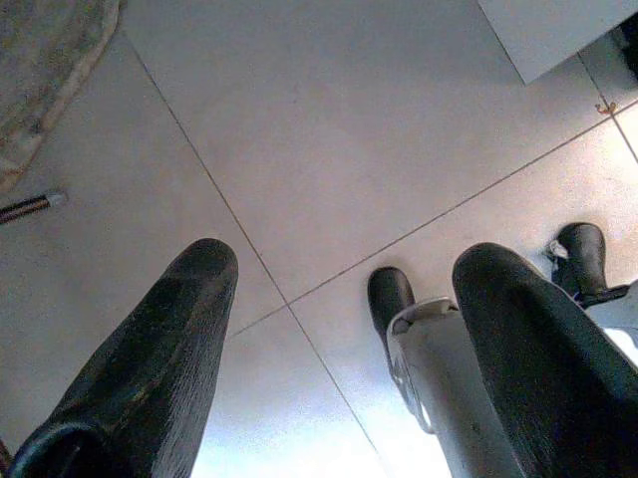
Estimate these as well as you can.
> depth from camera for the point at (x=103, y=81)
~637 millimetres
> Estimate the distance between the camera and the point at (x=286, y=394).
~654 millimetres
> How far is the point at (x=286, y=394) from the point at (x=103, y=81)?
~582 millimetres
> Between the point at (x=134, y=416) and the point at (x=485, y=301), how much farther out is the latter?
~32 millimetres
> please estimate depth for the point at (x=159, y=71)
~631 millimetres
> Please report the distance between the lens and the point at (x=462, y=123).
~607 millimetres
> Please report the distance between the lens and the point at (x=94, y=15).
~633 millimetres
